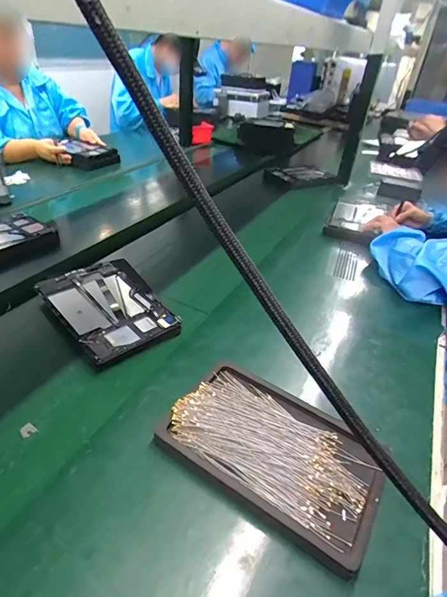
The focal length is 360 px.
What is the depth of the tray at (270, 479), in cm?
43.8
